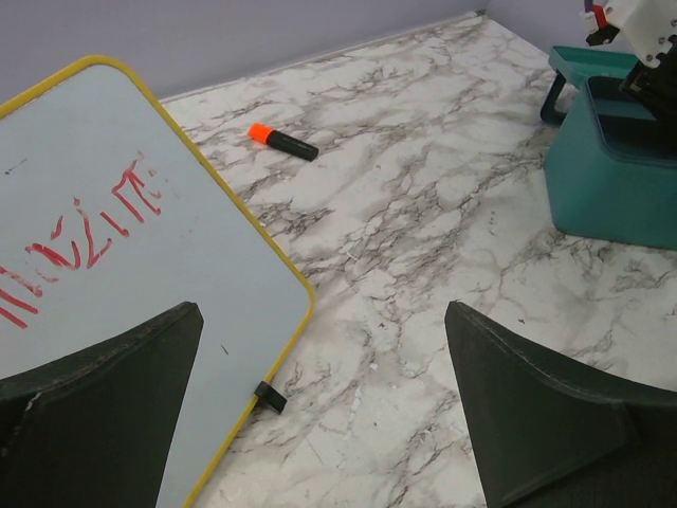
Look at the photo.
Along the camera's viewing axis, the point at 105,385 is nine centimetres out.
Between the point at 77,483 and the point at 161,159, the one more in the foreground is the point at 77,483.
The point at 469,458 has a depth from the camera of thirty-seven centimetres.
